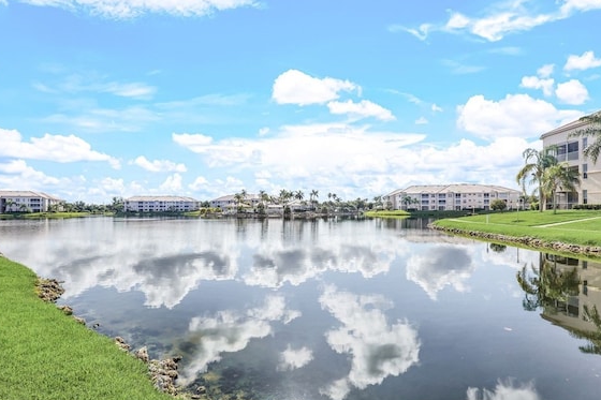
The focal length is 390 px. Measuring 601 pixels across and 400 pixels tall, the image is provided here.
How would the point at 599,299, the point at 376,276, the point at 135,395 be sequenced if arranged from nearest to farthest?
1. the point at 135,395
2. the point at 599,299
3. the point at 376,276

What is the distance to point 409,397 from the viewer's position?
9521 millimetres

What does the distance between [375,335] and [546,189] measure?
198 feet

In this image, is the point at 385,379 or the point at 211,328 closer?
the point at 385,379

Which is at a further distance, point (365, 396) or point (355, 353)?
point (355, 353)

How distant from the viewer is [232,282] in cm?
2361

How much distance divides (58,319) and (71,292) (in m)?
8.10

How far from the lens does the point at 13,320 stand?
13102 mm

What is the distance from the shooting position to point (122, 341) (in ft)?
42.6

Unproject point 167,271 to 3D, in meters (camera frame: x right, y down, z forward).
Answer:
(-9.34, 5.09, 27.06)

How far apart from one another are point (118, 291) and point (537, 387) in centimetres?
1978

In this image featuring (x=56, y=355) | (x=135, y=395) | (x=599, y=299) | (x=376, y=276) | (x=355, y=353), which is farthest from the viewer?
(x=376, y=276)

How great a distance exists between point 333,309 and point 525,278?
1445cm

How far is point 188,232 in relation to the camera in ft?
221

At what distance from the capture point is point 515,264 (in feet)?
98.4

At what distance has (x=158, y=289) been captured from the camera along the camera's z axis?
21.7 m

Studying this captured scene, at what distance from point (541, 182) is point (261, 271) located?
58.9 meters

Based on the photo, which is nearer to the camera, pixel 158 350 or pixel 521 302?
pixel 158 350

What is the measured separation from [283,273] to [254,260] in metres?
7.41

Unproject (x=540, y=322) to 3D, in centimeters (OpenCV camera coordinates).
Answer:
(962, 493, 1558)

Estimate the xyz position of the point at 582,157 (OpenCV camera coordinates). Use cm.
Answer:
(4532, -683, 6338)

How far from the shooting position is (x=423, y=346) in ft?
42.3

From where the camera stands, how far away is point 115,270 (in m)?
27.6
